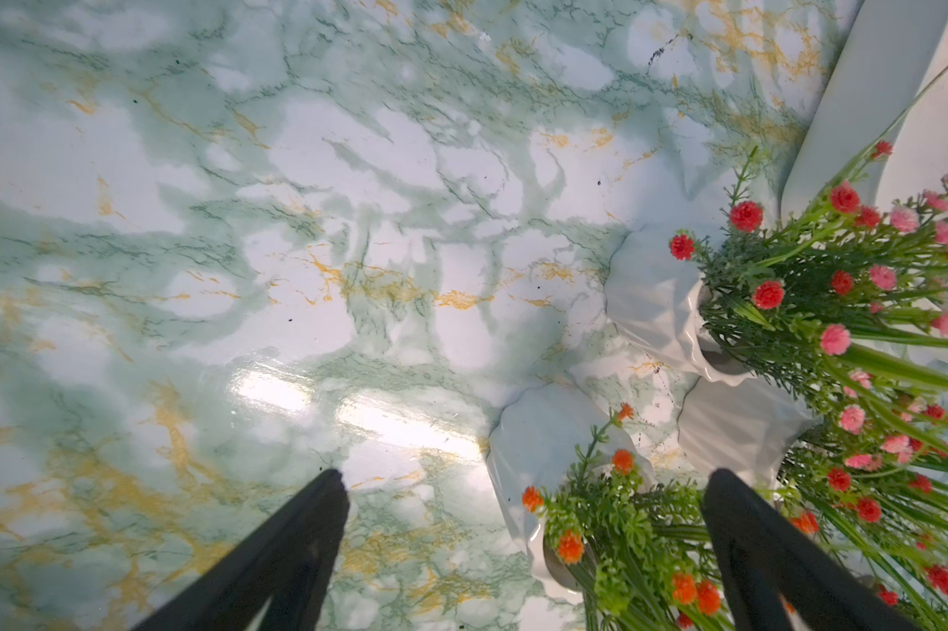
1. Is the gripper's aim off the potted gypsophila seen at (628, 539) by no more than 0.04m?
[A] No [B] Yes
A
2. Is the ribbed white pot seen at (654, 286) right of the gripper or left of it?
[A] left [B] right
B
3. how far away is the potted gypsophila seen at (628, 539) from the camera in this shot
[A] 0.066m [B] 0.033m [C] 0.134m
C
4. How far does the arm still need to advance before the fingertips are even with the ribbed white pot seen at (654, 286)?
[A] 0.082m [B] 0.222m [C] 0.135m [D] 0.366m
C
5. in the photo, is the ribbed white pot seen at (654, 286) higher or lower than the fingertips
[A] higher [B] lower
A
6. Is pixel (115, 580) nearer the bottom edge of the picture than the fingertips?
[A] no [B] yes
B
